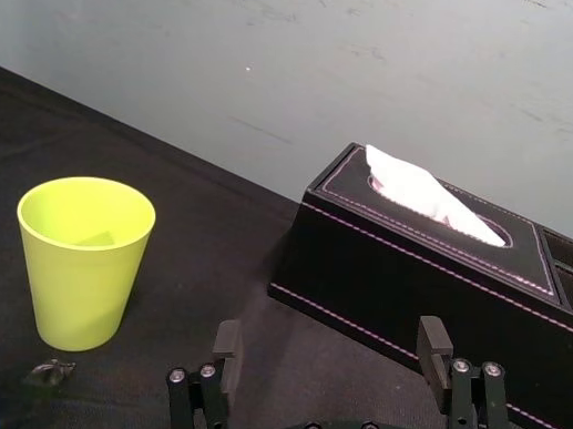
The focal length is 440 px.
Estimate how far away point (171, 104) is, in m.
0.779
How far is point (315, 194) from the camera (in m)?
0.285
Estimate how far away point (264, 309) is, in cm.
31.6
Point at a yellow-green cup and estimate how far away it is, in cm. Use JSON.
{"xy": [84, 226], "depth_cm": 25.2}
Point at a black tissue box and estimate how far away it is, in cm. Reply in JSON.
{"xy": [545, 306], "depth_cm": 25.7}
